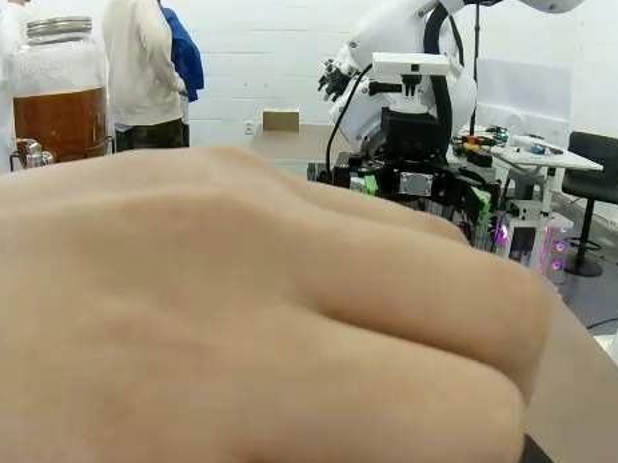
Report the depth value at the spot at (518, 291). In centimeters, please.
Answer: About 7.7cm
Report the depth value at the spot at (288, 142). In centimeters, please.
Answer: About 257.4cm
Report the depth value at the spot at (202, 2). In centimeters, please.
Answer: About 358.0cm
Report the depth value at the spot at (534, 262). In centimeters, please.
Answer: About 263.3cm
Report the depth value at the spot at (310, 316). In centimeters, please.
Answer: About 7.5cm
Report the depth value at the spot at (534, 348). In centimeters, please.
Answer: About 7.9cm
